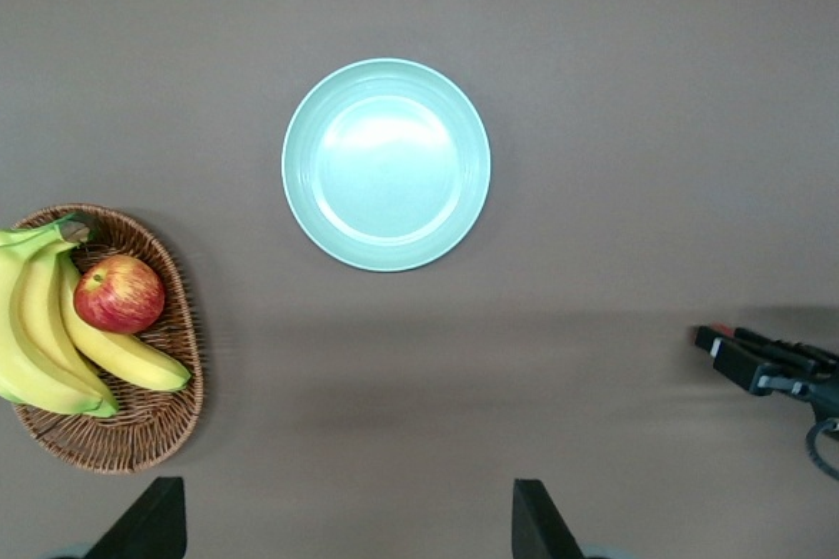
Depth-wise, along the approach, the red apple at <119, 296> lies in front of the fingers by thirty-four centimetres.
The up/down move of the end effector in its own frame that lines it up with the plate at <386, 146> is sixteen centimetres up.
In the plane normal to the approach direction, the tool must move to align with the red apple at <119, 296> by twenty-three centimetres left and two centimetres up.
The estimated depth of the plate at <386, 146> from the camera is fifty-four centimetres.
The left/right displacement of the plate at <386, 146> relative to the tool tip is one centimetre right.
